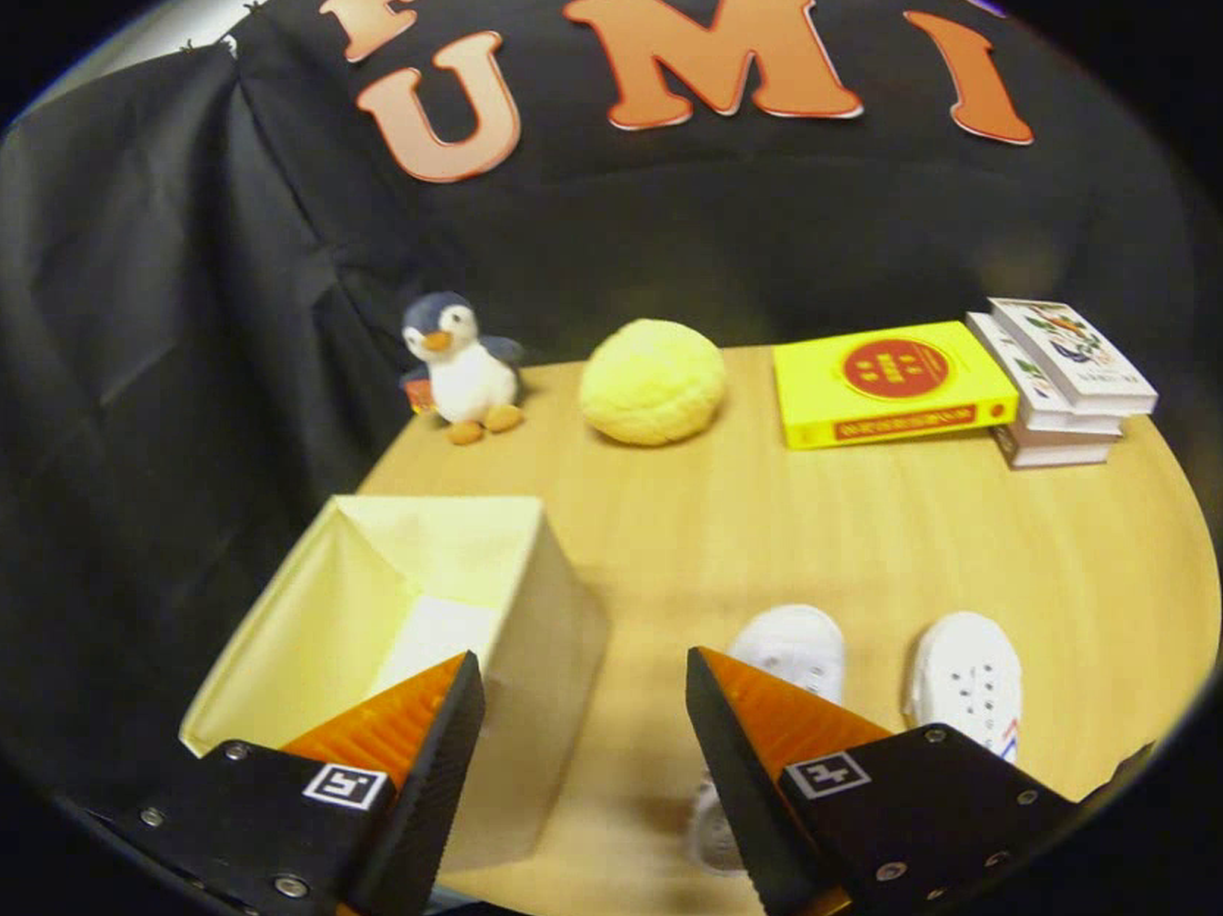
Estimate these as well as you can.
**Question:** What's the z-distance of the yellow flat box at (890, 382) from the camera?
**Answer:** about 41.7 cm

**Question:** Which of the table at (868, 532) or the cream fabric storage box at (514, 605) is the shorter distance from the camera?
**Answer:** the cream fabric storage box

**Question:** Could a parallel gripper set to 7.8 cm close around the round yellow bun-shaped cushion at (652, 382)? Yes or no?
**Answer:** no

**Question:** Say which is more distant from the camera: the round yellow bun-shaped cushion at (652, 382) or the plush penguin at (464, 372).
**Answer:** the plush penguin

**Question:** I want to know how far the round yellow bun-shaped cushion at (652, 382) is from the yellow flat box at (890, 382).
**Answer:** about 25.5 cm

